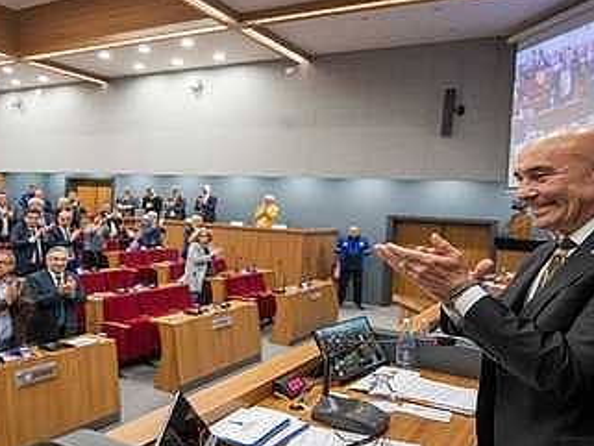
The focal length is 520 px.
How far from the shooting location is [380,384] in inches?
107

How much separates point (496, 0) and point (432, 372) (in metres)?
6.64

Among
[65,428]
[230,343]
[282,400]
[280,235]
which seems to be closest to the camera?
[282,400]

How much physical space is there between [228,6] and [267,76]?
3.61 metres

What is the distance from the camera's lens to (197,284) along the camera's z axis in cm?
704

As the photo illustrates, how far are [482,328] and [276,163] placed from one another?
1061 centimetres

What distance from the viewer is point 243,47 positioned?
1052cm

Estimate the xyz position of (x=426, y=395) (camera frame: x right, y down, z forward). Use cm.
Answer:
(59, 82, 263)

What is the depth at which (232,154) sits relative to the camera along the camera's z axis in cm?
1219

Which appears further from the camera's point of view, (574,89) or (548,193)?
(574,89)

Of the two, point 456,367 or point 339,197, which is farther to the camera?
point 339,197

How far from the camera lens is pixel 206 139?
491 inches

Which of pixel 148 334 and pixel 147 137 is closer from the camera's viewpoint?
pixel 148 334

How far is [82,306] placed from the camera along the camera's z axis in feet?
16.9

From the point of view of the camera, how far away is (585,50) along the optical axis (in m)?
7.45

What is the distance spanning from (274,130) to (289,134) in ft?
1.25

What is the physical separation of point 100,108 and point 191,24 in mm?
6376

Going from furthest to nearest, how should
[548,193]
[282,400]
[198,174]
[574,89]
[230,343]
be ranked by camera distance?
[198,174], [574,89], [230,343], [282,400], [548,193]

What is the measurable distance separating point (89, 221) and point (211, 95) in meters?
5.28

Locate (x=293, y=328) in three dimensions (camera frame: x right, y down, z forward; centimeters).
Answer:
(-10, 140, 707)

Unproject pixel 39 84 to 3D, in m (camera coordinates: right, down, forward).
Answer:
(-7.45, -4.01, 13.98)

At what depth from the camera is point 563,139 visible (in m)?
1.47

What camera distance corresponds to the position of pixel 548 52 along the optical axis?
27.2ft
